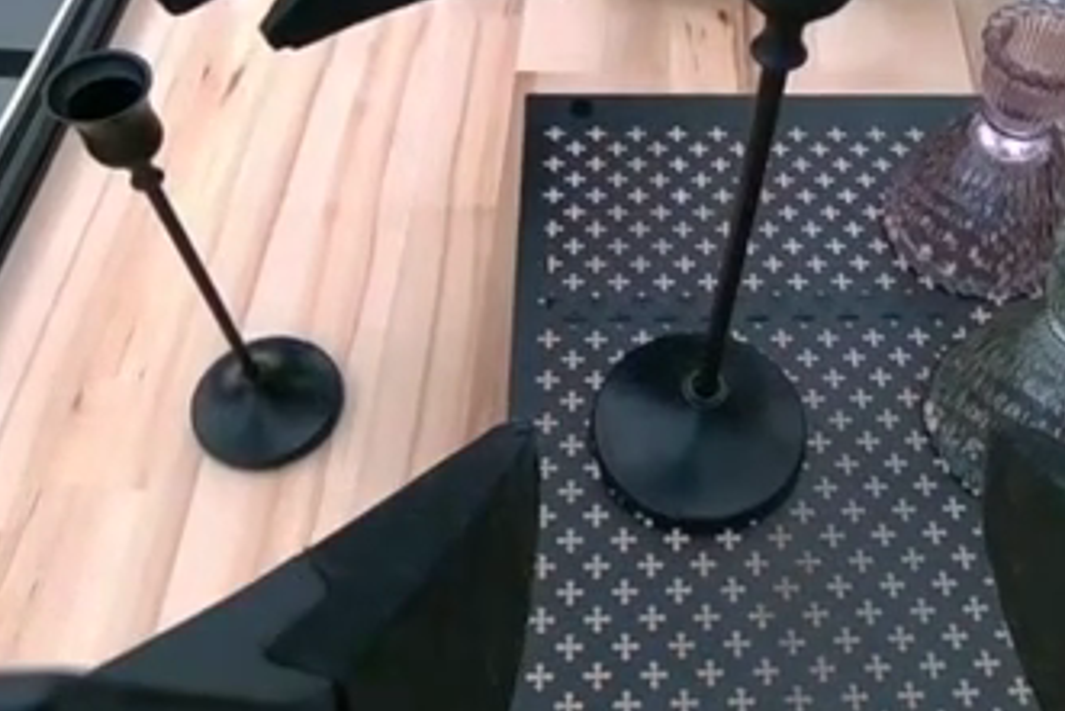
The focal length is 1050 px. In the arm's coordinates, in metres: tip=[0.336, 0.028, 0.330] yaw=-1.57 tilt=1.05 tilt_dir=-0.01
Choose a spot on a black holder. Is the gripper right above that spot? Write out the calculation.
Black holder: pixel (268, 394)
Spot straight below the gripper: below the image
Gap right in the image: about -0.194 m
Gap up in the image: about 0.219 m
Image right, in the arm's axes = (cos(yaw), sin(yaw)) = (cos(-1.57), sin(-1.57)) = (0.001, -1.000)
Image up, in the arm's axes = (-sin(yaw), cos(yaw)) = (1.000, 0.001)
Move = gap right * image right + gap up * image up = -0.194 * (0.001, -1.000) + 0.219 * (1.000, 0.001) = (0.219, 0.194) m
Goal = tip + move = (0.336, 0.028) + (0.219, 0.194) = (0.555, 0.222) m
Length of the move = sqrt(0.219^2 + 0.194^2) = 0.293 m
Lined up (within 0.02 m)? 0.293 >= 0.02, so no
